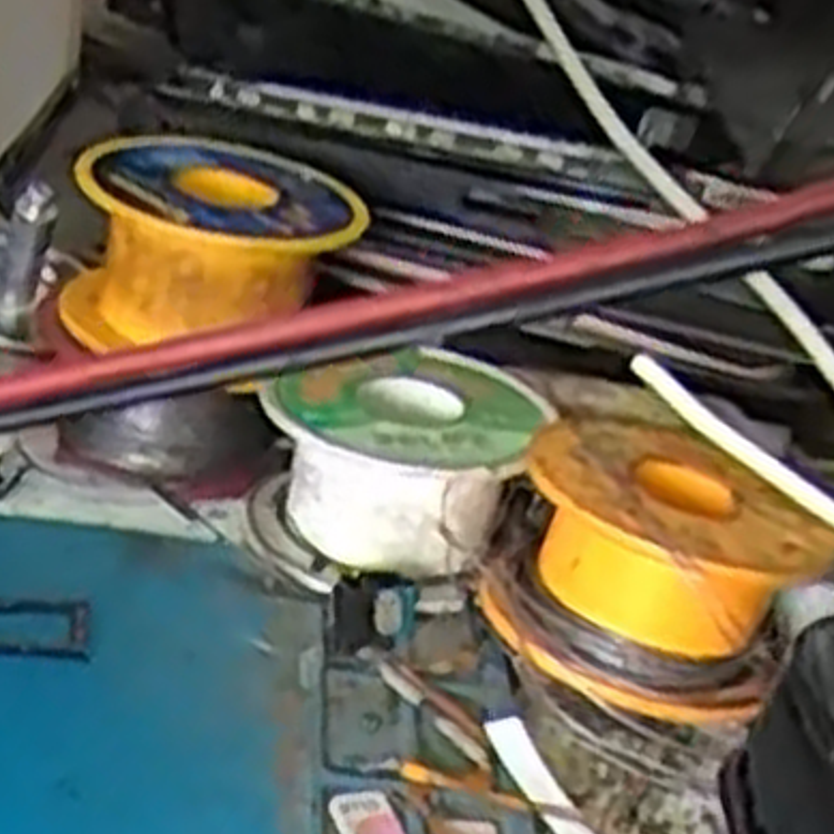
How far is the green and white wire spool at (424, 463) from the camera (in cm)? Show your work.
Edges: (264, 413), (556, 413)
Physical span ≈ 5.4 cm
Span in the image = 556 − 264 = 292 px
Focal length ≈ 1620 px
Distance from the camera = focal length × physical span / span in the image = 1620 × 5.4 / 292 = 30.0 cm
